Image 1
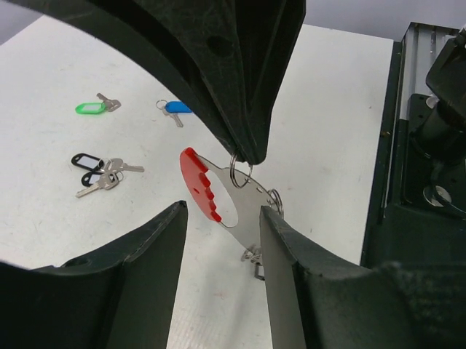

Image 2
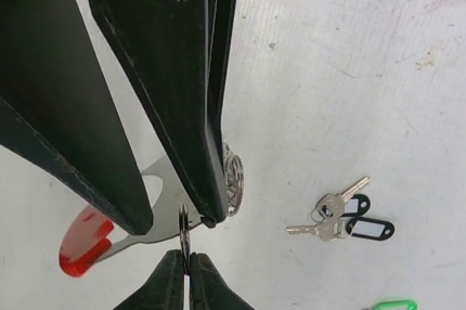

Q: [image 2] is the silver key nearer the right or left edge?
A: right
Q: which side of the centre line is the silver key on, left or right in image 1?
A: left
